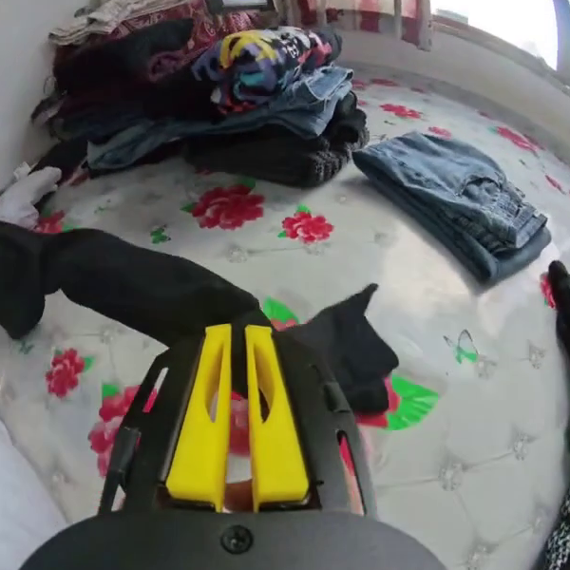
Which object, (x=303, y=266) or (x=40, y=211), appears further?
(x=40, y=211)

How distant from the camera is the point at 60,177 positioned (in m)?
0.66

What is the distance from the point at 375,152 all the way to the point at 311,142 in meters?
0.12

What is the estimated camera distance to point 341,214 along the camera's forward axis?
45.7 cm

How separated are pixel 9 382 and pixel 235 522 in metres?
0.51

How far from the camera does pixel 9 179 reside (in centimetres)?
72.5

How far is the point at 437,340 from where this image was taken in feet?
1.03

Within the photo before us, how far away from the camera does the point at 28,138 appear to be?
0.76m

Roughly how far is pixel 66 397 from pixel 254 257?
344 mm

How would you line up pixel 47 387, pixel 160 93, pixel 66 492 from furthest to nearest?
pixel 160 93 > pixel 47 387 > pixel 66 492

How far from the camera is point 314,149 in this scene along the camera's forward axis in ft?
1.54

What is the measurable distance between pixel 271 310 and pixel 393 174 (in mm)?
342

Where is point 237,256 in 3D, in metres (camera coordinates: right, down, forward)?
(-0.070, -0.045, 0.405)

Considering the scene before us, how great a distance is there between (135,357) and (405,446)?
1.124 feet

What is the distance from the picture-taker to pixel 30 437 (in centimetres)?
21.5

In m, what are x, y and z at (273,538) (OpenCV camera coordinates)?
(0.001, 0.048, 0.037)

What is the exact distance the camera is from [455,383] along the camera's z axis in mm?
279

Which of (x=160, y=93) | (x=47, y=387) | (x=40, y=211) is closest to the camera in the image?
(x=47, y=387)

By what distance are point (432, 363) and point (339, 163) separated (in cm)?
39.7

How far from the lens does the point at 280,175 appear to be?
504 millimetres

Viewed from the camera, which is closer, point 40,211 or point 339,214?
point 339,214

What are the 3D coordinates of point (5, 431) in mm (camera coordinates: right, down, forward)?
(-397, 199, 199)

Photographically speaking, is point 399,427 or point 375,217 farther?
point 375,217
